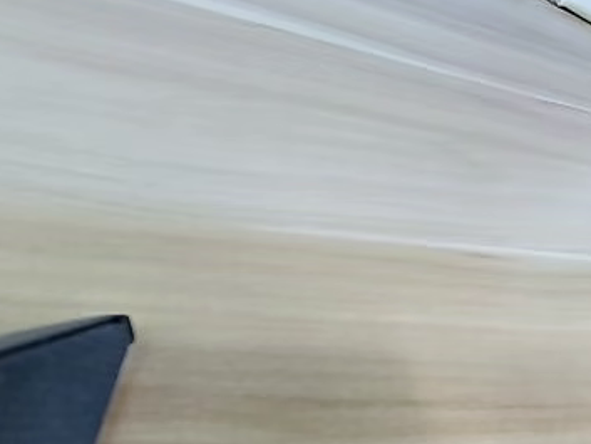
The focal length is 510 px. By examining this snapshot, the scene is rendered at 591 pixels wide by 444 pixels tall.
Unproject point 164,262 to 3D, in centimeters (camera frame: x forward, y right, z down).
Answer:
(12.4, -3.1, 1.0)

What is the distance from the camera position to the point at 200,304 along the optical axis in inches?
4.63

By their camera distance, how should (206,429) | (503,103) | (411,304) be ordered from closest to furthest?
(206,429) → (411,304) → (503,103)

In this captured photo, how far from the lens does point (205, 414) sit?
3.89 inches

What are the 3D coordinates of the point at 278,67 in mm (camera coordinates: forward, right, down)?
(212, -6, -60)

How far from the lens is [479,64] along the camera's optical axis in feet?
0.965

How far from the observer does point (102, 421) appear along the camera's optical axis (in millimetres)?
84

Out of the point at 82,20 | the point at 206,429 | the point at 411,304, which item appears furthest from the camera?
the point at 82,20

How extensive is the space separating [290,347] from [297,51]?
0.151 m

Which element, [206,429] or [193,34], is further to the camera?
[193,34]

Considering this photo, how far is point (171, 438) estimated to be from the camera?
0.308 feet

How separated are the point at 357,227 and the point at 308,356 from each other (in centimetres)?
5.3

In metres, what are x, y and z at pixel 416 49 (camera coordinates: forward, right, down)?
(0.278, 0.063, -0.089)

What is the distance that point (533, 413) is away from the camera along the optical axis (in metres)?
0.121

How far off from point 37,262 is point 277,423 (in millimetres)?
63

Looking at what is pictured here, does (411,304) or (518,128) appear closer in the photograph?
(411,304)

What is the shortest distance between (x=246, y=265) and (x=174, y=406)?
42mm

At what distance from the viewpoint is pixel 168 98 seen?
0.173 metres

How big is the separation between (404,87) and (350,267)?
0.125 metres

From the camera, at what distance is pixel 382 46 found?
0.866ft

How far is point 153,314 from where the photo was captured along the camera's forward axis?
0.112 m

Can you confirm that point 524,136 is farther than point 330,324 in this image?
Yes

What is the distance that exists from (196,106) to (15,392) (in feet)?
0.418
